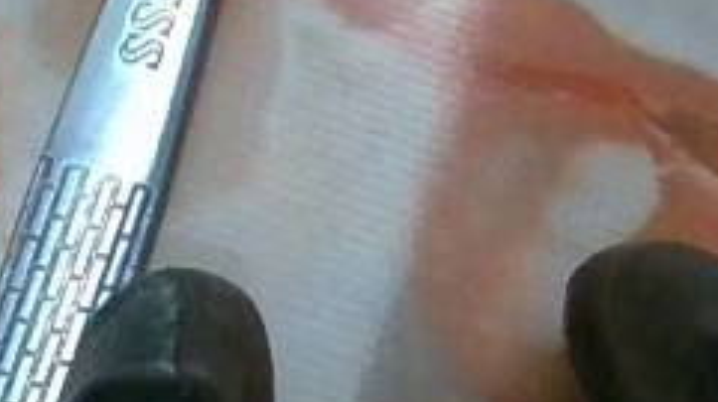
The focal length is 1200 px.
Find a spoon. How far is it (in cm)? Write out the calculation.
Position in the image: (156, 13)
Opposite edges: (69, 89), (182, 126)
Span in pixels = √((182 − 69)² + (126 − 89)²) = 119 px
Physical span ≈ 1.1 cm
Distance from the camera = focal length × physical span ÷ span in pixels = 1200 × 1.1 ÷ 119 = 11.1 cm
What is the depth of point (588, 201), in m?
0.122
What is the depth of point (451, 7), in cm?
12.6
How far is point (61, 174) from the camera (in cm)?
11.1
